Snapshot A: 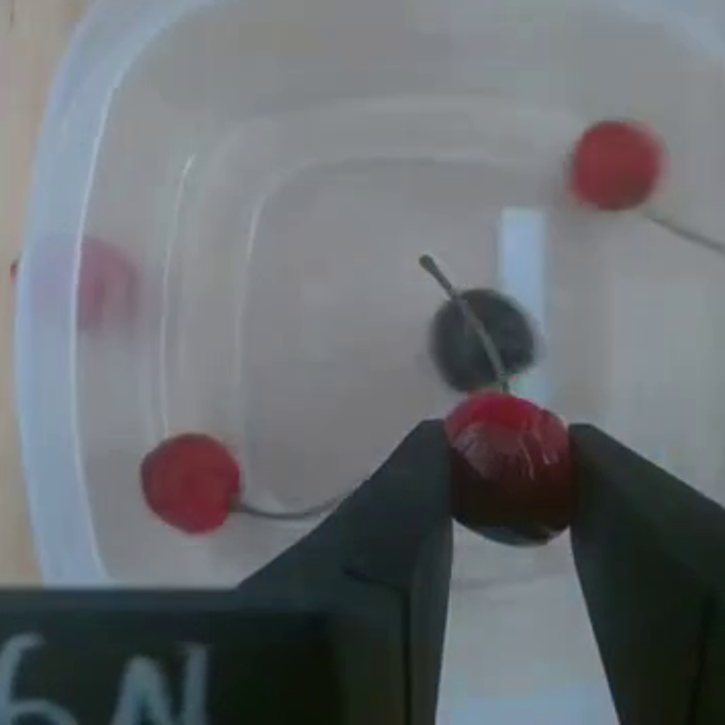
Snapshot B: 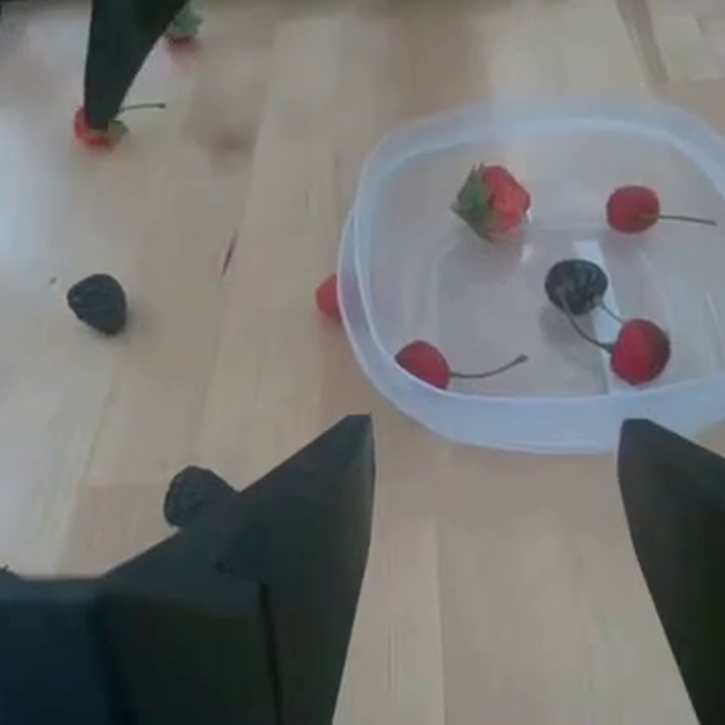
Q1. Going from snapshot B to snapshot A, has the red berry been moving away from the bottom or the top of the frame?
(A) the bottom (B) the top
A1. (B)

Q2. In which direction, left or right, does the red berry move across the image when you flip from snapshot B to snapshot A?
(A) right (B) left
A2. (B)

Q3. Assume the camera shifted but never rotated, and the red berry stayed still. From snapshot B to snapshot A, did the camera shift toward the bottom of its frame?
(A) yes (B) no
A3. (B)

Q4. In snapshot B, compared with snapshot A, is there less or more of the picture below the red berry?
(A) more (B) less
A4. (A)

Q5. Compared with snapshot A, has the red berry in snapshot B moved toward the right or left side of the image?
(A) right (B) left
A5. (A)

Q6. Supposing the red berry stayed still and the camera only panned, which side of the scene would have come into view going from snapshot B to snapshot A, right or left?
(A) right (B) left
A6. (A)

